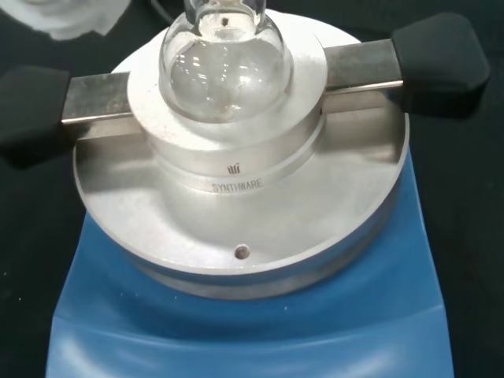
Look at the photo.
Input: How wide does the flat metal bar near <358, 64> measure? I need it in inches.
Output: Maybe 1.0 in.
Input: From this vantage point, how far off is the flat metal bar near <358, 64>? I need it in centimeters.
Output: I'd estimate 18.6 cm.
